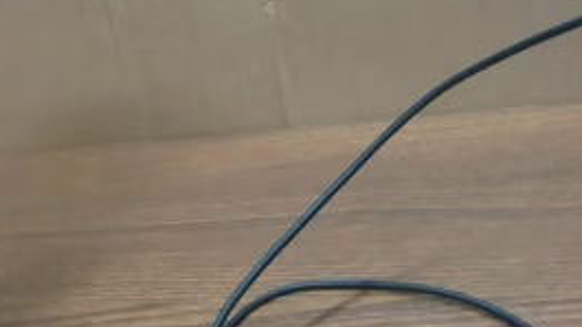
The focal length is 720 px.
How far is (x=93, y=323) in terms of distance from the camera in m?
0.432

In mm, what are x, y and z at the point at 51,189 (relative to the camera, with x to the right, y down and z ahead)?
(-213, 23, 625)

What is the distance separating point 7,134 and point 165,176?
0.226 metres

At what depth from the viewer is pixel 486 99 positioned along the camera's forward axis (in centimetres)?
60.7

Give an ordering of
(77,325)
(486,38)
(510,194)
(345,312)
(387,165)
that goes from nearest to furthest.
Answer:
(345,312) → (77,325) → (510,194) → (387,165) → (486,38)

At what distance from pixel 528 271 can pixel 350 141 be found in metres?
0.228

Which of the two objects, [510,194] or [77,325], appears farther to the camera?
[510,194]

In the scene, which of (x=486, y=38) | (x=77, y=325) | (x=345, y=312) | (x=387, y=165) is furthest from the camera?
(x=486, y=38)

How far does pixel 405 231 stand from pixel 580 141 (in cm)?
16.4

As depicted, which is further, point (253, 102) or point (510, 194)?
point (253, 102)

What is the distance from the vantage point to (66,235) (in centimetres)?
54.2

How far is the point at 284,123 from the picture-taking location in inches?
25.79

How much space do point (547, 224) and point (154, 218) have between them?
280 millimetres

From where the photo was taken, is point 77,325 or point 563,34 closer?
point 77,325

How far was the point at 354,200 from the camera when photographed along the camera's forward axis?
1.678 ft

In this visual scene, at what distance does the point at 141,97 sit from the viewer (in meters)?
0.674

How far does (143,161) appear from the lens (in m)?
0.644

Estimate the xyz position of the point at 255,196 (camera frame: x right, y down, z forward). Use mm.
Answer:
(-27, 25, 542)

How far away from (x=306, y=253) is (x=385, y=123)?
0.653 feet

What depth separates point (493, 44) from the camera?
58.7 cm

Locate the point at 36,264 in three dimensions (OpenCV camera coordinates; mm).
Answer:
(-186, 74, 512)

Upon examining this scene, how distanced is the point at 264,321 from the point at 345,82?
0.281 meters

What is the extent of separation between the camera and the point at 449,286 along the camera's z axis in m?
0.405
